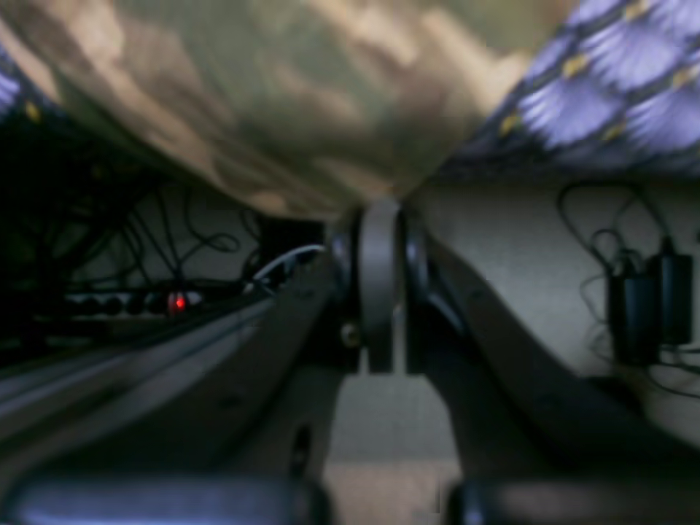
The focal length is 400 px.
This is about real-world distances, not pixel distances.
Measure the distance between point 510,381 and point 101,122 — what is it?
16.1 cm

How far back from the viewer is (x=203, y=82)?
139mm

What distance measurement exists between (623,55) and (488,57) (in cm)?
4.7

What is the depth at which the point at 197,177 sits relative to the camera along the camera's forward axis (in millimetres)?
168

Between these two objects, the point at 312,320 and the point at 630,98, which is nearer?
the point at 312,320

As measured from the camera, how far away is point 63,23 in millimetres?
139

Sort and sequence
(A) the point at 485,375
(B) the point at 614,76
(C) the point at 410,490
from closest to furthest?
(A) the point at 485,375 → (B) the point at 614,76 → (C) the point at 410,490

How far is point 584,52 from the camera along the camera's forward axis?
0.13 meters

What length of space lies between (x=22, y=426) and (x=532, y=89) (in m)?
0.23

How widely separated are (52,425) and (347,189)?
16.2cm

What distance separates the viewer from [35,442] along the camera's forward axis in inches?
6.92

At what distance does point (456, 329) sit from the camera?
0.252 ft

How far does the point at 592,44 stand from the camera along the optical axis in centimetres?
12.7

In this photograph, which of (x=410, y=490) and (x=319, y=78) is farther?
(x=410, y=490)

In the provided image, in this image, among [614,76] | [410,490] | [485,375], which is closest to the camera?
[485,375]

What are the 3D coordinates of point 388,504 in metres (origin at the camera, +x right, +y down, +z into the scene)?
(0.084, 0.516, 0.846)

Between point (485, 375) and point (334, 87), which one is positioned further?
point (334, 87)

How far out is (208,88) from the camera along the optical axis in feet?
0.46

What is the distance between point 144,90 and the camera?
14.3cm

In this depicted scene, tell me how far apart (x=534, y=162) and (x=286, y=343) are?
127 millimetres

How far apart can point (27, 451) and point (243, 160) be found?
14.4cm

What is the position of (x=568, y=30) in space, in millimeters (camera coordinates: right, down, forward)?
(74, -79, 127)

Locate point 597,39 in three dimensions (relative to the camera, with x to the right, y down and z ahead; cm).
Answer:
(8.4, -7.6, 12.6)
